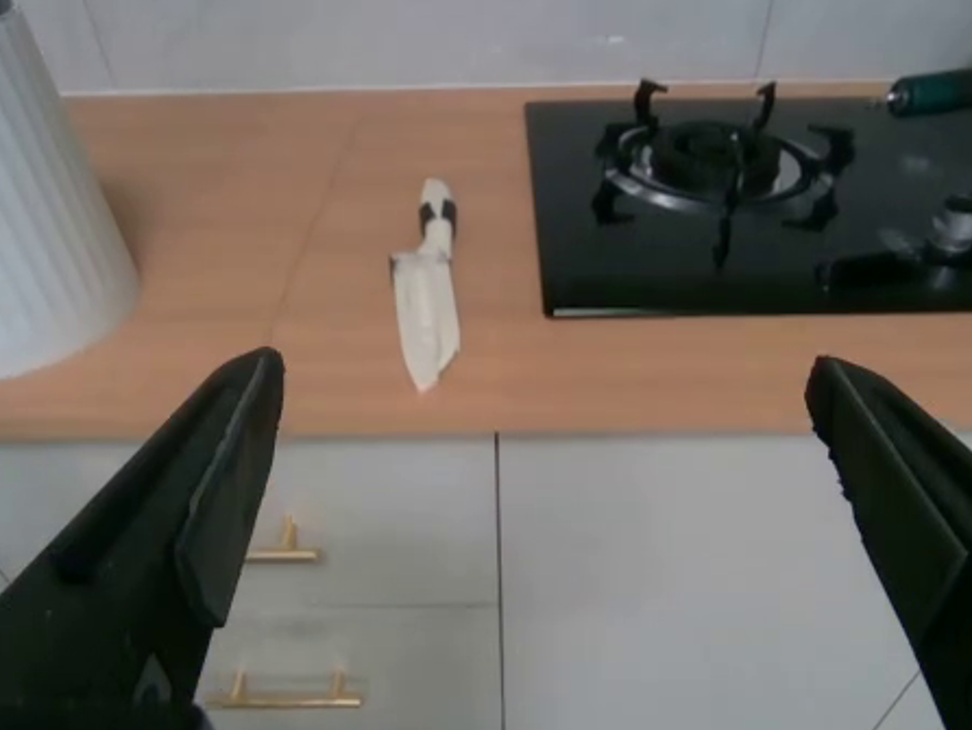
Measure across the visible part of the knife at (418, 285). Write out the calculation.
Physical size ≈ 4.0 cm
Opposite edges: (395, 286), (452, 284)
Size in the image = √((452 - 395)² + (286 - 284)²) = 57 px
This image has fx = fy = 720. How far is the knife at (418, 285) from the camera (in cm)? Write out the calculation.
Distance = focal length × physical size / size in the image = 720 × 4.0 / 57 = 50.5 cm
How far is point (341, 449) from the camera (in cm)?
45.0
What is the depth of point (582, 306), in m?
0.497
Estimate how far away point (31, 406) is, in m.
0.431
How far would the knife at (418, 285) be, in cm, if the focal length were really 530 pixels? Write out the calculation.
Distance = focal length × physical size / size in the image = 530 × 4.0 / 57 = 37.2 cm
